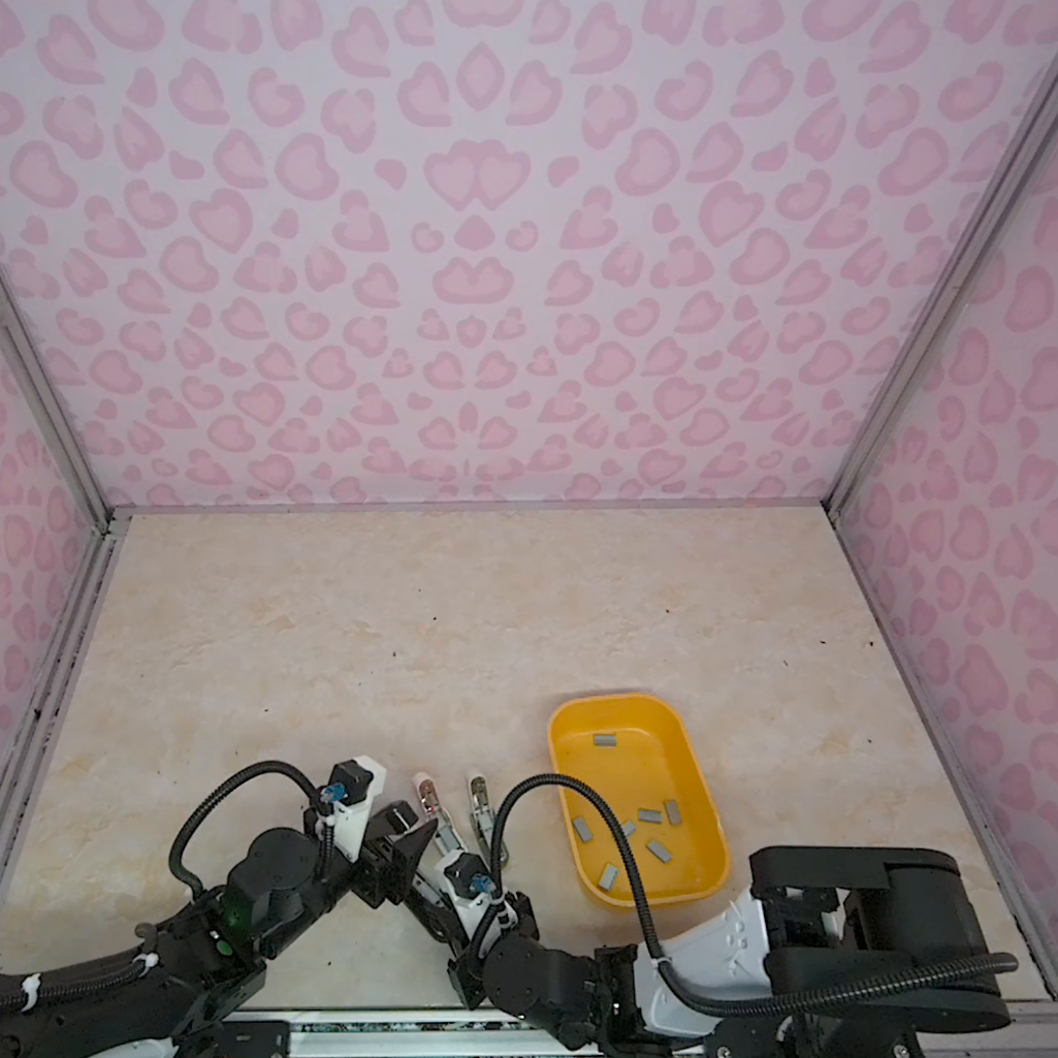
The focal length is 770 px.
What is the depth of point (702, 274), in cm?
97.8
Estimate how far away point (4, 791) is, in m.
0.99
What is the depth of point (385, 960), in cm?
81.7
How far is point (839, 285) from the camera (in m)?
0.99
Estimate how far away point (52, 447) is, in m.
1.14
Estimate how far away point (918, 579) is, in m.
1.09
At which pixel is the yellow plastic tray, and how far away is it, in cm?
(637, 751), 96.2 cm
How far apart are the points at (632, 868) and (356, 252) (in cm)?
76.3
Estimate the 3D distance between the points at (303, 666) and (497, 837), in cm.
44.0
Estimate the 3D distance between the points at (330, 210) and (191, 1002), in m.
0.83
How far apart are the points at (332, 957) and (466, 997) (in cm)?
16.8
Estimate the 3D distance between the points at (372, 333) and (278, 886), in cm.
71.1
